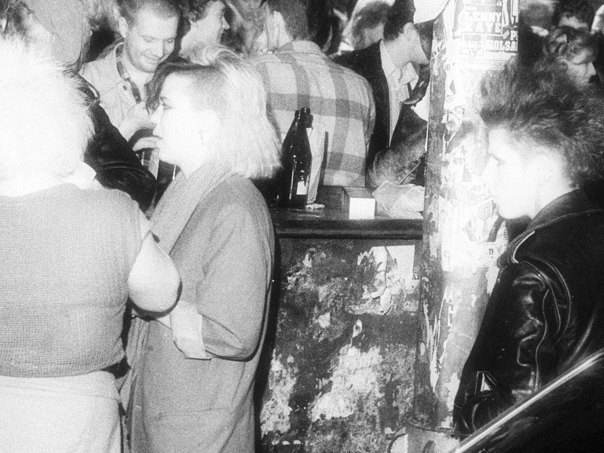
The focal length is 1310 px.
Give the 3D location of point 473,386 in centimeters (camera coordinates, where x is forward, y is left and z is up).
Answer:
(356, -47, -43)

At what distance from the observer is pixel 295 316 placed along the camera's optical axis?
5319mm

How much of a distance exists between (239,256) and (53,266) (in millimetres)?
707

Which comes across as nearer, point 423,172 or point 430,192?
point 430,192

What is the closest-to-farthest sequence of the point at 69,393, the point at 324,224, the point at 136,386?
the point at 69,393, the point at 136,386, the point at 324,224

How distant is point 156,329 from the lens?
3.97m

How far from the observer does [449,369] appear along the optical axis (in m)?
4.59

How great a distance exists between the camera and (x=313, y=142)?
6396 mm

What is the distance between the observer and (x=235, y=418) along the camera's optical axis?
398cm

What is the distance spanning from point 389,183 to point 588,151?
234cm

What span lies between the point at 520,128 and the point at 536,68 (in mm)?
244

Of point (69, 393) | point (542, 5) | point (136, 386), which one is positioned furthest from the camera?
point (542, 5)

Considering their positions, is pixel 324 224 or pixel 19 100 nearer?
pixel 19 100

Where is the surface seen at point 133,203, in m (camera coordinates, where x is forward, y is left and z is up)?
(3.53, 0.45, 0.06)

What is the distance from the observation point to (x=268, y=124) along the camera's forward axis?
13.5 ft

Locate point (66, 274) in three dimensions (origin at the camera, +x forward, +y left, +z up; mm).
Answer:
(3333, 593, -121)

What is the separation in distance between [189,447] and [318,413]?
1.59 metres

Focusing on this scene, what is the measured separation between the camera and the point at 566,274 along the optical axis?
11.1 feet

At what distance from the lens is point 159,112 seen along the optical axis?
409 centimetres

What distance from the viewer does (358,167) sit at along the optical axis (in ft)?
21.8

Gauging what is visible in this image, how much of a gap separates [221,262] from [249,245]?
0.10m

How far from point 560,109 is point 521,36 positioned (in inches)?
210

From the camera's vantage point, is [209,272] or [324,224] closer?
[209,272]
